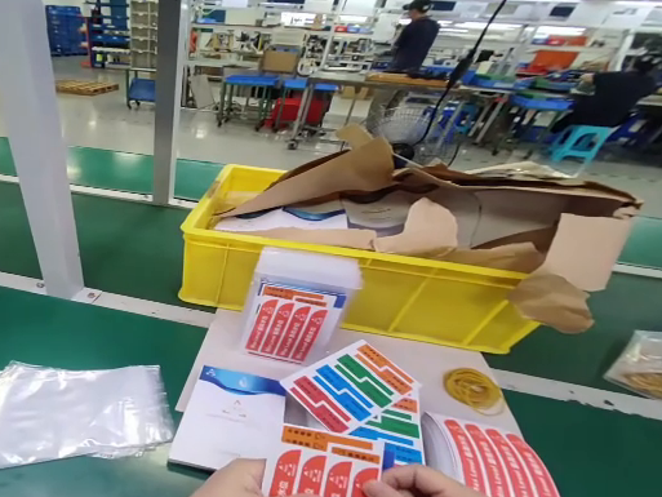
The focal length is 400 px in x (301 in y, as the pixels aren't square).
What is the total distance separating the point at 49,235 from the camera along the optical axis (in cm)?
41.5

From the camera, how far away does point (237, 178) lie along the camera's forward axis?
776 mm

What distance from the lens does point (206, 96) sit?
5065mm

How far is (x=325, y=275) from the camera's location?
0.485m

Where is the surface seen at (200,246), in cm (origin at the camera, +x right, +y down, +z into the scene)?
(-16.6, -0.6, 50.6)

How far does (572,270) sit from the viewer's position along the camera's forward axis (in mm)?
473

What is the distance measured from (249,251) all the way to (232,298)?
0.115 metres

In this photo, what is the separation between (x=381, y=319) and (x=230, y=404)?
10.84 inches

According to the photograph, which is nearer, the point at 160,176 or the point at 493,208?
the point at 493,208

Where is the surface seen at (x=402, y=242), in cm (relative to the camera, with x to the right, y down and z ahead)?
(7.7, -0.8, 54.3)

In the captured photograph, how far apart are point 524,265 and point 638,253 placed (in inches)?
36.53

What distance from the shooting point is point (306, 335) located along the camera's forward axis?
19.23 inches

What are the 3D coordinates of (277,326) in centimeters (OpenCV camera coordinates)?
(-6.2, 12.2, 48.2)

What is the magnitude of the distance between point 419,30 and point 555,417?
12.631 feet

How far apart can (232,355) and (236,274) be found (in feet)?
0.462

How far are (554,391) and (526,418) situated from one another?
3.18 inches

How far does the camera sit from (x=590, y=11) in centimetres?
424.5

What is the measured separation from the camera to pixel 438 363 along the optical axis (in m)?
0.576

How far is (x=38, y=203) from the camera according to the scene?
0.385 m
